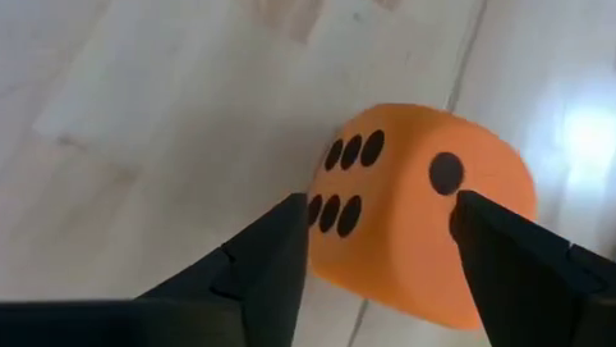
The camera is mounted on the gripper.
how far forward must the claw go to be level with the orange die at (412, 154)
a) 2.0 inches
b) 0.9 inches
a) 2.0 inches
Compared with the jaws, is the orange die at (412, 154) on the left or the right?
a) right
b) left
a) right
